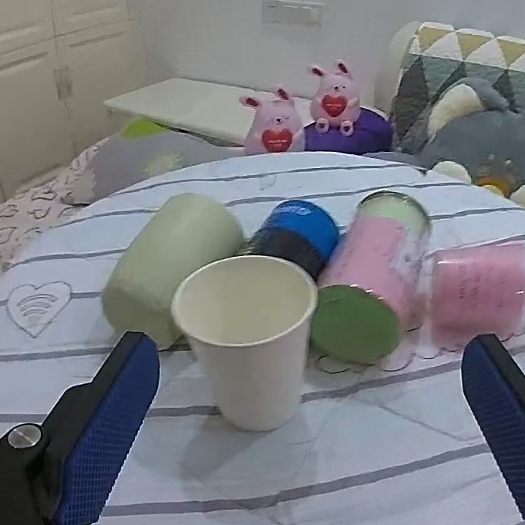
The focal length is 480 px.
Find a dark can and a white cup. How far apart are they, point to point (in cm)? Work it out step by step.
Dark can: pixel (297, 233), depth ≈ 34.4 cm
White cup: pixel (241, 313), depth ≈ 26.9 cm
Difference across the image ≈ 5.3 cm
Depth difference = 34.4 − 26.9 = 7.5 cm
Total distance = √(difference across the image² + depth difference²) = √(5.3² + 7.5²) = 9.2 cm
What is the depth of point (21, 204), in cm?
135.5
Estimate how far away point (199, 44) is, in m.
1.78
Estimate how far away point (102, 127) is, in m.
2.06
